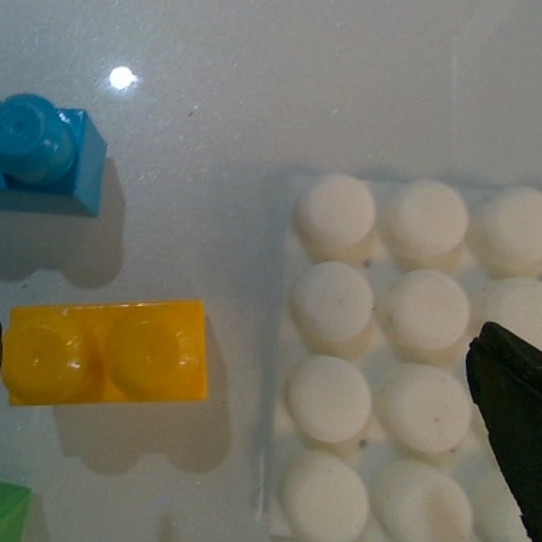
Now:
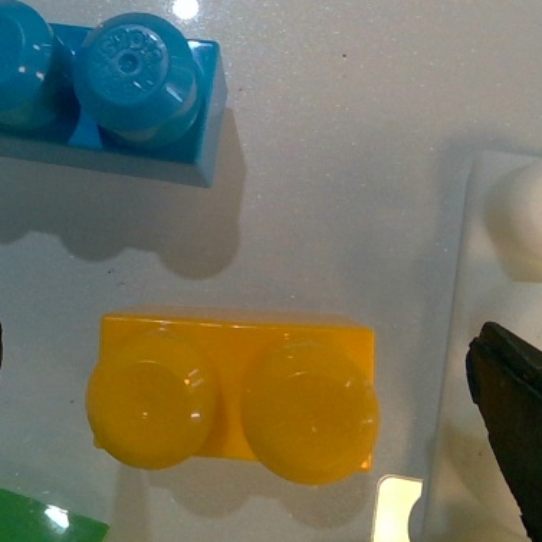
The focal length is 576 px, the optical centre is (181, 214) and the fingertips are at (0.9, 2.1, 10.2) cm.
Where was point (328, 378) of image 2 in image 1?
[161, 327]
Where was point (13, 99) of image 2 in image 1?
out of view
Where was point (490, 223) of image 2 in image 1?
[296, 226]
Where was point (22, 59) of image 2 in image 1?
out of view
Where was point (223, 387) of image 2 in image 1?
[99, 349]
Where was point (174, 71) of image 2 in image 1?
[50, 130]
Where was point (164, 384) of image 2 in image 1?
[50, 342]
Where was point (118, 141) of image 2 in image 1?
[18, 183]
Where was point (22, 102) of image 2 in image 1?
out of view
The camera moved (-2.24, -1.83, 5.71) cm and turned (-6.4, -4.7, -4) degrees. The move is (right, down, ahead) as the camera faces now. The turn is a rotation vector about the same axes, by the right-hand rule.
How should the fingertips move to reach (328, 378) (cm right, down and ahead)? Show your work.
Same point in image 1: (161, 327)
Lens distortion: small
With the camera's turn undone = (161, 327) rotated by (6.4, 4.7, 4) degrees = (203, 261)
Disparity in x = 203 − 328 = -125 px
Pixels from centre = 203 − 181 = 22 px
Depth = (focal length × move right − pixels from centre × move ahead) ÷ disparity = (576 × (-2.24) − 22 × 5.71) ÷ (-125) = (-1290.24 − 125.62) ÷ (-125) = -1415.86 ÷ (-125) = 11.3 cm
Right of the camera = (x − centre x) × depth ÷ focal length = (328 − 181) × 11.3 ÷ 576 = 2.9 cm
Down from the camera = (y − centre y) × depth ÷ focal length = (378 − 214) × 11.3 ÷ 576 = 3.2 cm
From the fingertips = (right, down, depth) − fingertips = (2.9, 3.2, 11.3) − (0.9, 2.1, 10.2) = (2.0, 1.1, 1.1) cm
Is that point where the fingertips would close? maybe
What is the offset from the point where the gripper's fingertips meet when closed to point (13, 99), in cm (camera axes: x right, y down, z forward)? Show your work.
Same point in image 1: out of view, so can't triangulate
Depth by eye ≈ 12.8 cm
Right of the camera = (x − centre x) × depth ÷ focal length = (13 − 181) × 12.8 ÷ 576 = -3.7 cm
Down from the camera = (y − centre y) × depth ÷ focal length = (99 − 214) × 12.8 ÷ 576 = -2.6 cm
From the fingertips = (right, down, depth) − fingertips = (-3.7, -2.6, 12.8) − (0.9, 2.1, 10.2) = (-4.6, -4.7, 2.6) cm
Is that point where the fingertips would close? no
